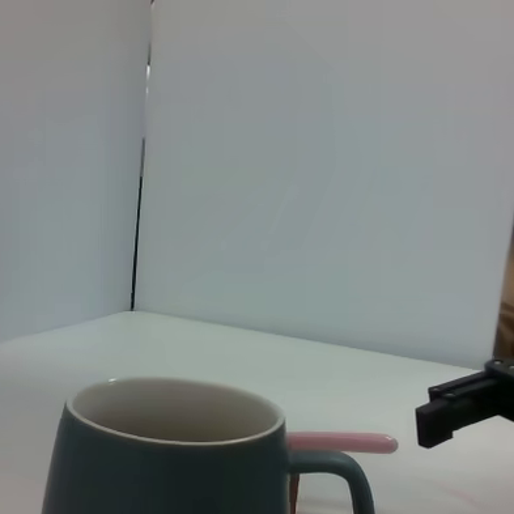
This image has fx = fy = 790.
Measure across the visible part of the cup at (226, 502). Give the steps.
Actual size ≈ 12.0 cm
Endpoints: (43, 502), (373, 502)
Size in the image = 373 - 43 = 330 px
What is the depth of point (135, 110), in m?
0.900
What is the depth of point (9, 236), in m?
0.738
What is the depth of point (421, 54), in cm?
78.8
